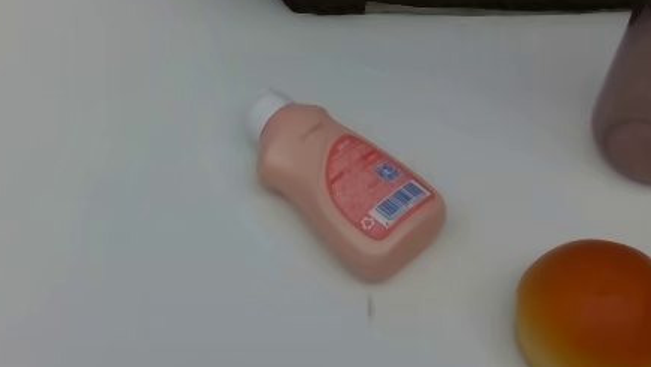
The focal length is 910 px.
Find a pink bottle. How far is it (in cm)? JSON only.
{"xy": [362, 199], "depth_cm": 41.1}
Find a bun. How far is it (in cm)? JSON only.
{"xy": [599, 307], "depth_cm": 36.4}
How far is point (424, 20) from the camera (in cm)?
52.7
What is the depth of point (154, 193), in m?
0.454
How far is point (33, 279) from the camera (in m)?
0.425
